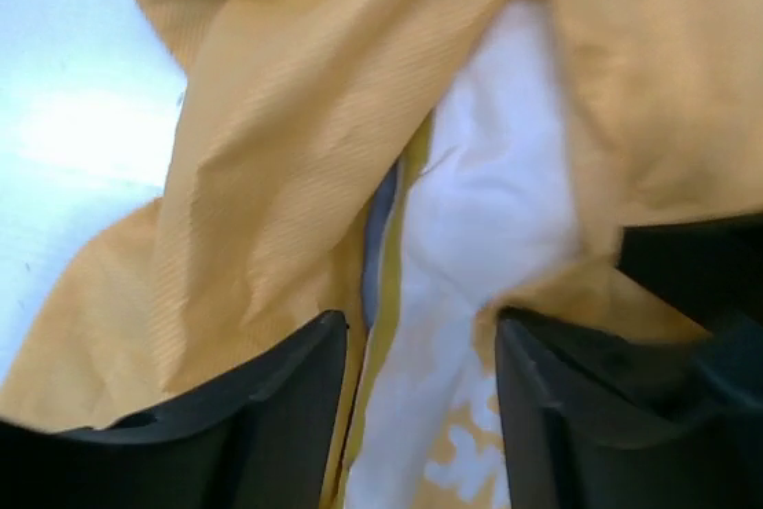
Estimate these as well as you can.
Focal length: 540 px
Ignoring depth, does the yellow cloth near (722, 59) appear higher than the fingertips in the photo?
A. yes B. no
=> A
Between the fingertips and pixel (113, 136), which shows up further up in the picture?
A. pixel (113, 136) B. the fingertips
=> A
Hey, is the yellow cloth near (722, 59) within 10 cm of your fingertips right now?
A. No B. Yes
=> A
